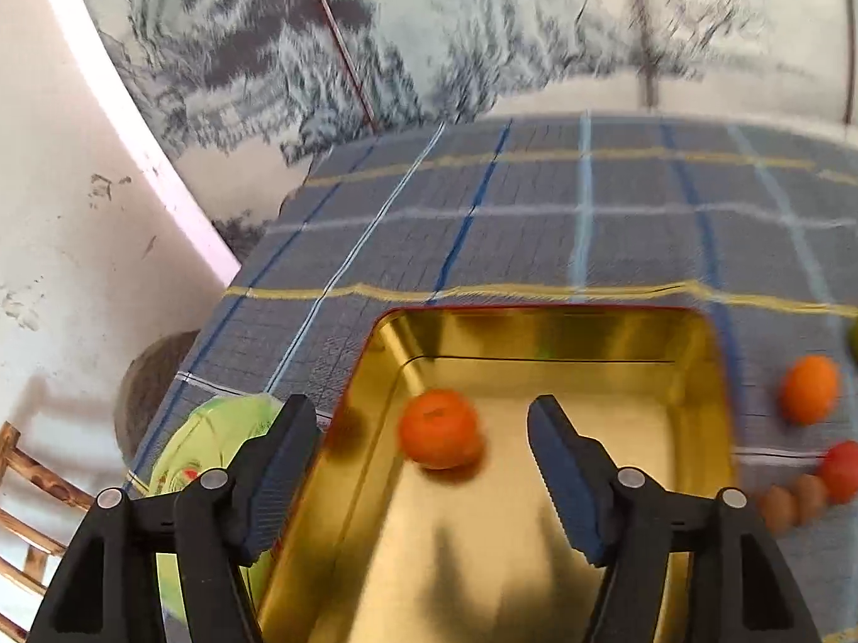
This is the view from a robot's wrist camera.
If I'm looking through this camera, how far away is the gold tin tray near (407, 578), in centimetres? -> 15.5 centimetres
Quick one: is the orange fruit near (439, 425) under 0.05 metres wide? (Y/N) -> Y
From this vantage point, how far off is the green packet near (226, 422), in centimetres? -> 18.1 centimetres
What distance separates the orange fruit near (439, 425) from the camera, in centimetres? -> 17.5 centimetres
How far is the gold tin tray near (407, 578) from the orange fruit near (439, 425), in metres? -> 0.083 metres
